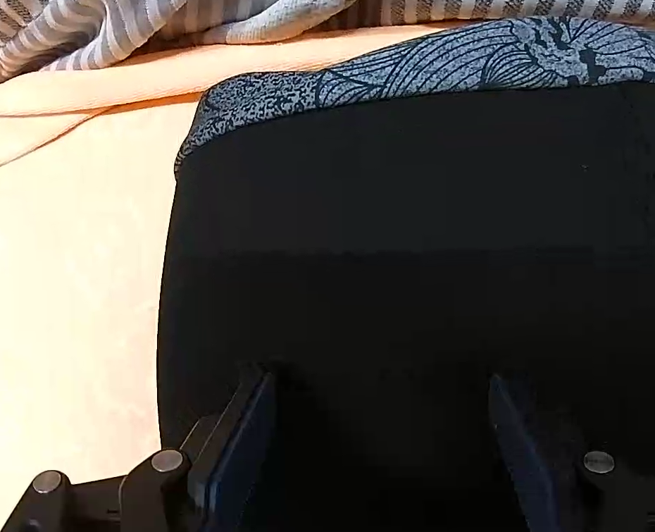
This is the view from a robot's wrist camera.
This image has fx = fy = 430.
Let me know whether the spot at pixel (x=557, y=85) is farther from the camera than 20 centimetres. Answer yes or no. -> no
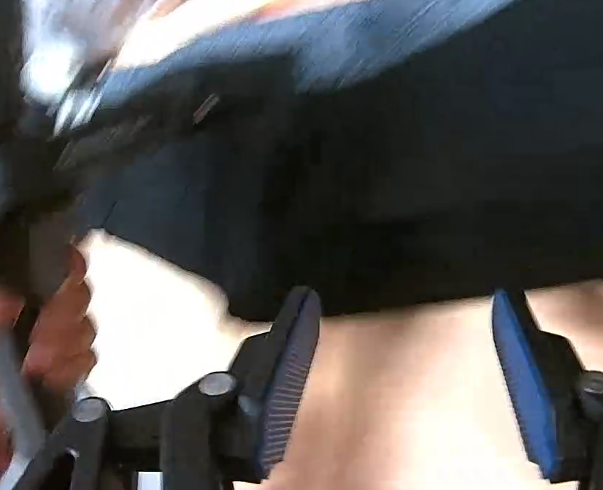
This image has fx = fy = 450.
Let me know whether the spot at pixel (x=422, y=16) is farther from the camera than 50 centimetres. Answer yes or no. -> no
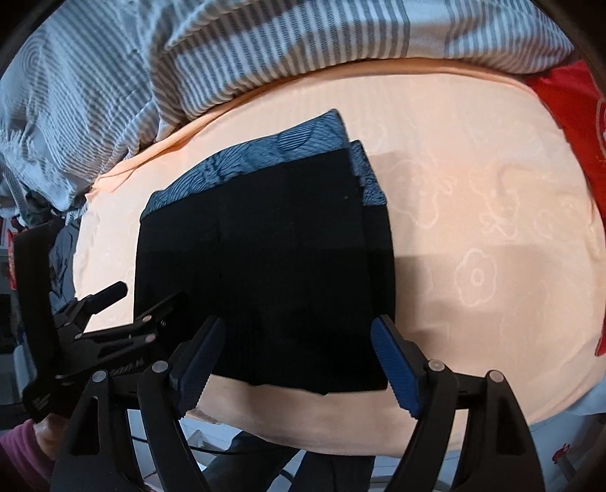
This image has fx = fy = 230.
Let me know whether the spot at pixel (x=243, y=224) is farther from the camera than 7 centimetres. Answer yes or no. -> yes
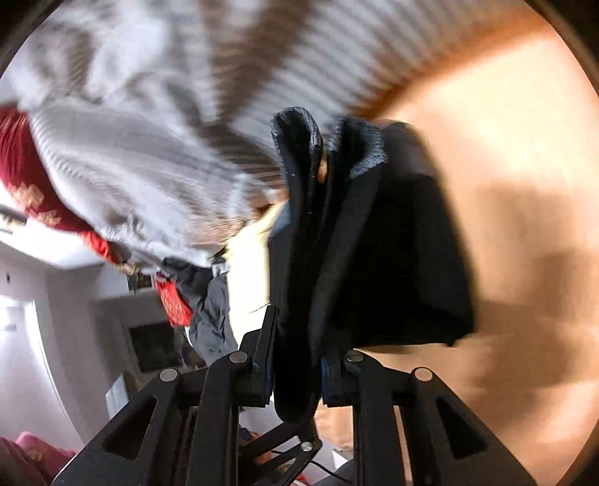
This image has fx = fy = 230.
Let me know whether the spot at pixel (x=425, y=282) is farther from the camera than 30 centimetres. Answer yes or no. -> no
